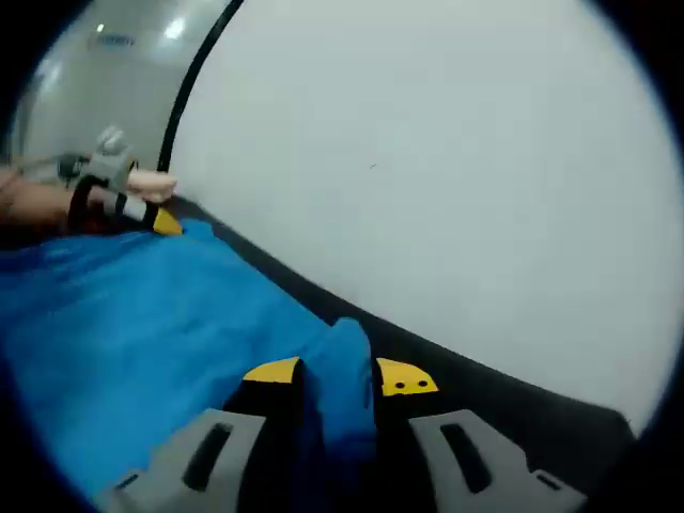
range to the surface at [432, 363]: 183 mm.
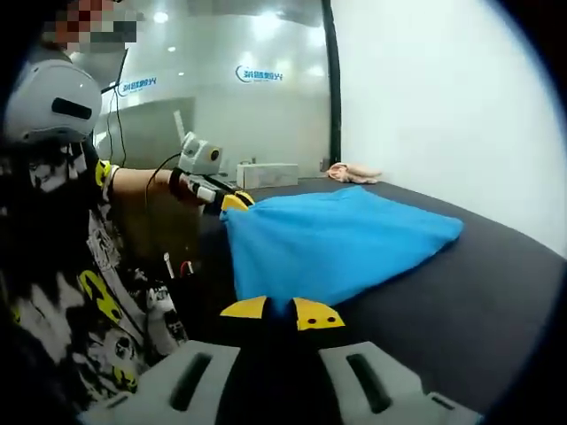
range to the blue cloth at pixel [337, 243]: 175 mm.
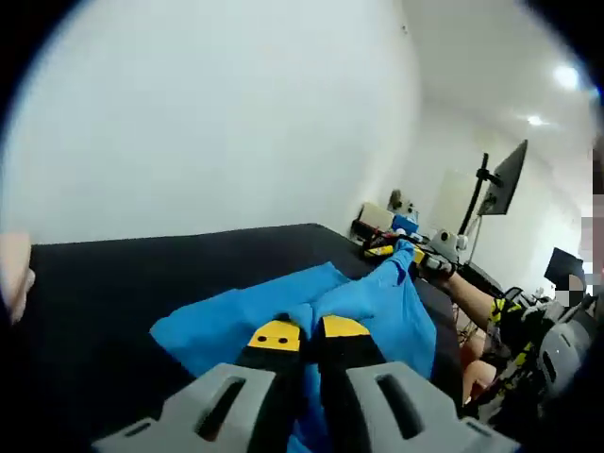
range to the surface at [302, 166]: 657 mm.
